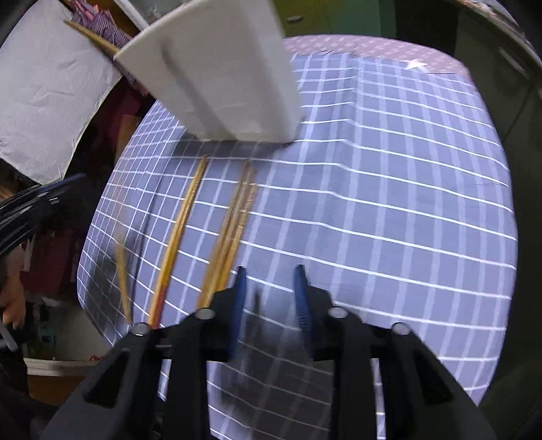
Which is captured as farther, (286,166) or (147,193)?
(147,193)

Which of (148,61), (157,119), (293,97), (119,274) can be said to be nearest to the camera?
(148,61)

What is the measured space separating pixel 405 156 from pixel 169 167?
27.6cm

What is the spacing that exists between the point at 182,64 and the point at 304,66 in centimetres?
19.7

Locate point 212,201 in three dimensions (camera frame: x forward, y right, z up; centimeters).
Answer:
(21.0, -5.9, 1.8)

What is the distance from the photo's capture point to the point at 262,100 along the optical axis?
0.494 ft

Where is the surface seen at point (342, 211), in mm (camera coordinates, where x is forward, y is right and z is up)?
(165, 58, 7)

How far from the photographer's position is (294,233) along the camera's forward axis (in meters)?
0.172

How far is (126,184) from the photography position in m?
0.286

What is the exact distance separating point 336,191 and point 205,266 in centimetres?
13.4

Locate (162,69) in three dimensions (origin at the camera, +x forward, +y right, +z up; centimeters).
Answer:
(12.8, -9.0, 12.7)

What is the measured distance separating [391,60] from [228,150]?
0.272 m

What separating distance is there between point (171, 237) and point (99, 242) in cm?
18.8

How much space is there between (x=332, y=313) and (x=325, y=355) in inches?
0.72

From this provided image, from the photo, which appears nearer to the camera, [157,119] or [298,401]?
[298,401]

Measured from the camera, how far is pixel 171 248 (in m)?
0.204

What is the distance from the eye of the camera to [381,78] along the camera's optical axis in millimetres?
199

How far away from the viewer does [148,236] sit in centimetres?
22.7

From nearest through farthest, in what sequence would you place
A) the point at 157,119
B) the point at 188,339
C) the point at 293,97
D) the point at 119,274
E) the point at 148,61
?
the point at 188,339
the point at 148,61
the point at 293,97
the point at 119,274
the point at 157,119

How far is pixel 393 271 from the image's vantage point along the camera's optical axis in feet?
0.450

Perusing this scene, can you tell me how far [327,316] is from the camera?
7.8 cm

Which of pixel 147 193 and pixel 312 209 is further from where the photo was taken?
pixel 147 193

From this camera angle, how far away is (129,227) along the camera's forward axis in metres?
0.246
